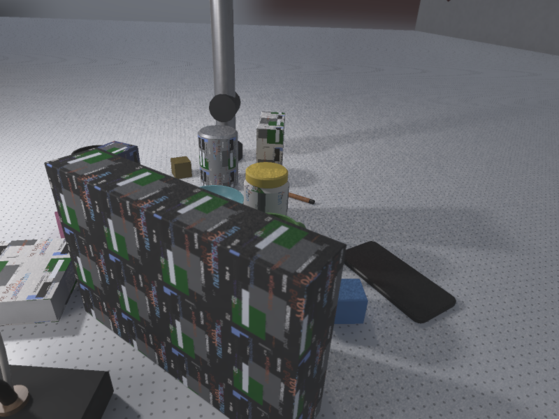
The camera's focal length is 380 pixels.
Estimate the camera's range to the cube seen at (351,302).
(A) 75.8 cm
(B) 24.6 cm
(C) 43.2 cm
(C) 43.2 cm
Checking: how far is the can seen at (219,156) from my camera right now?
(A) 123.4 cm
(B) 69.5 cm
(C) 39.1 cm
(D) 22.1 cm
(B) 69.5 cm
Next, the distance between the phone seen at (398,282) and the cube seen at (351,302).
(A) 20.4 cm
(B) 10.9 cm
(B) 10.9 cm
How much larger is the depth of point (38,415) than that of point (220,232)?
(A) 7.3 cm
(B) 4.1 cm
(B) 4.1 cm
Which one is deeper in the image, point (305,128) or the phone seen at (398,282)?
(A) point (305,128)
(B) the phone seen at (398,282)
(A) point (305,128)
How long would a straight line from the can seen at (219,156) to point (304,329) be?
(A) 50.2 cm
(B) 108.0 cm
(A) 50.2 cm
